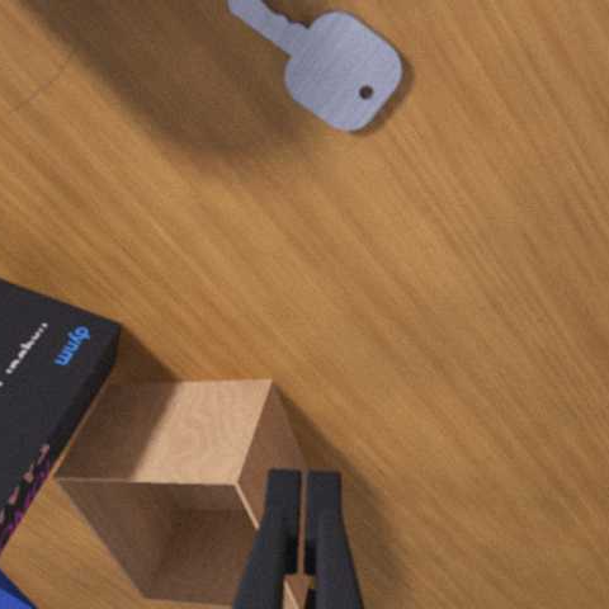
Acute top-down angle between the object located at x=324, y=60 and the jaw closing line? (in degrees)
31°

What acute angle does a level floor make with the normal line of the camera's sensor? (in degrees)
49°

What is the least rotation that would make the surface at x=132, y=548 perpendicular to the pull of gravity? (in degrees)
90°

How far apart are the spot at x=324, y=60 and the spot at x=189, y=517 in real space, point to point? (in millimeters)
236 mm

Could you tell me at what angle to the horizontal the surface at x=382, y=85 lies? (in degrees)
0°

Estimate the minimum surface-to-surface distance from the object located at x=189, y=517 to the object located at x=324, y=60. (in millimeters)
111 mm

